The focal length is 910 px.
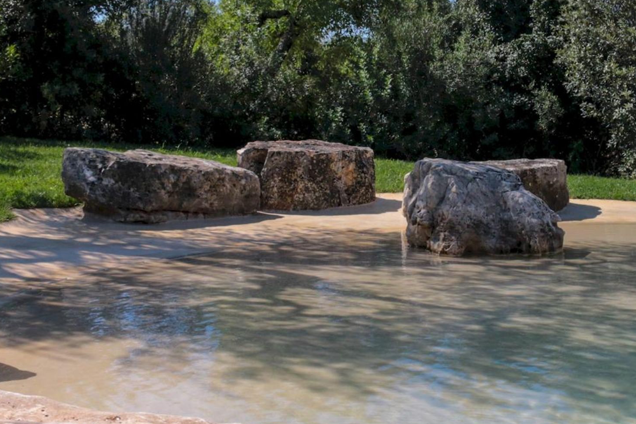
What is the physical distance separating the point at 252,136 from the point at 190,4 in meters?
3.54

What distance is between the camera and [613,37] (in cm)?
2010

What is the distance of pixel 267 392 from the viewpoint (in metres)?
5.33

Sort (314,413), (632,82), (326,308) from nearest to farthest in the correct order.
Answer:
(314,413), (326,308), (632,82)

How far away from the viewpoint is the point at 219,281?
8789 mm

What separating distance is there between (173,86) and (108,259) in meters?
12.0

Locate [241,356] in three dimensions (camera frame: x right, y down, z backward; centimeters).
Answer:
(-50, 96, -612)

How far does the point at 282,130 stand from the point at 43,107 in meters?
5.63

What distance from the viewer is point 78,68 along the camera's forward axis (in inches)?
822

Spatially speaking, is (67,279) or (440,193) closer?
(67,279)

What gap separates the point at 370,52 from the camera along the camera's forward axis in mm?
23185

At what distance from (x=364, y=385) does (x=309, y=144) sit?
9865 millimetres

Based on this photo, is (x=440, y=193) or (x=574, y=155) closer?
(x=440, y=193)

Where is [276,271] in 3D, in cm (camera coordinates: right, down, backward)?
(-41, 61, -935)

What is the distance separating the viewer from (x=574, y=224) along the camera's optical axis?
537 inches

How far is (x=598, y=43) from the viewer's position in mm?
20531

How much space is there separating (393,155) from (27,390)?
18.4 m

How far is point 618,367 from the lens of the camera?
5.86 metres

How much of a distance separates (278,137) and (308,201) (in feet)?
27.3

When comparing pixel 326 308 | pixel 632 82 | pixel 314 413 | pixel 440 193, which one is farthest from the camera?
pixel 632 82

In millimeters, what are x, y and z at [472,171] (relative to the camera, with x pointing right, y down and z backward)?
(1976, -517, -11433)

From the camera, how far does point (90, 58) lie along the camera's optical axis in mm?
20941

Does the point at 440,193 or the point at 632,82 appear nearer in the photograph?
the point at 440,193
